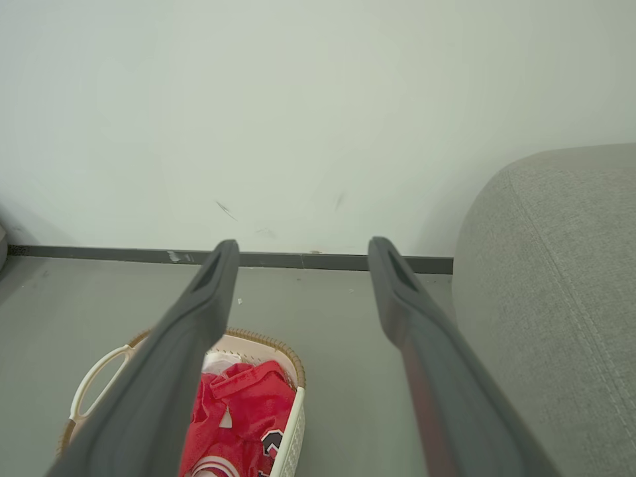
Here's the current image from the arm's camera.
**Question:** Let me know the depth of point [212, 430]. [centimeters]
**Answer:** approximately 40.5 centimeters

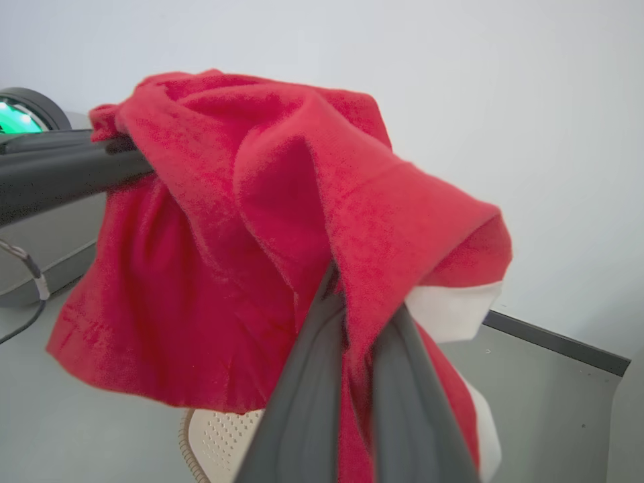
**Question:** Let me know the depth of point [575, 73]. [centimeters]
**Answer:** approximately 35.8 centimeters

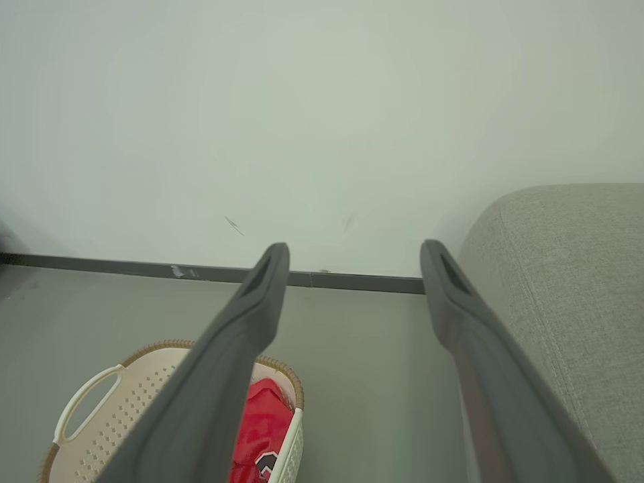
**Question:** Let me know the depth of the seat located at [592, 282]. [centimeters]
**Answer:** approximately 25.1 centimeters

